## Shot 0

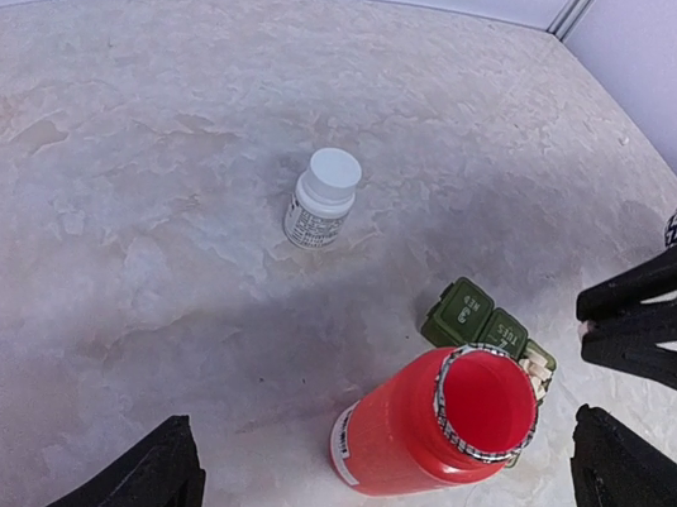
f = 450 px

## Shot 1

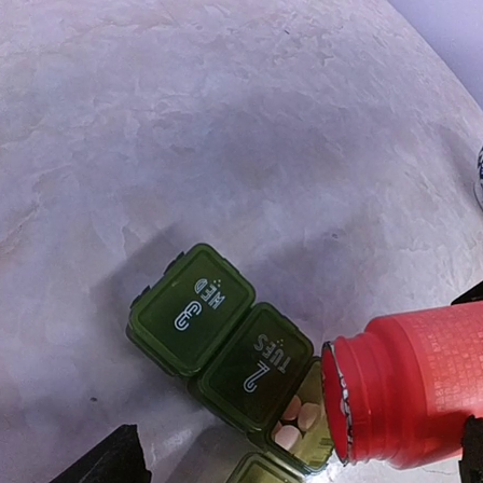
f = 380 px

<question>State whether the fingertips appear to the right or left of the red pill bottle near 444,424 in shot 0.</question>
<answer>left</answer>
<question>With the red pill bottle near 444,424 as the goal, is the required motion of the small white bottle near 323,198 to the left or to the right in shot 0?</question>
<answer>right</answer>
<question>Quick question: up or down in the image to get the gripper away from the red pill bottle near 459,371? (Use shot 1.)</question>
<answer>down</answer>
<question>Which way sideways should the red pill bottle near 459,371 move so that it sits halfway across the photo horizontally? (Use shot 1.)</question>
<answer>left</answer>
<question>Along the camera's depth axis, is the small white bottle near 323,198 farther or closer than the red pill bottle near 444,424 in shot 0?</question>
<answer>farther</answer>
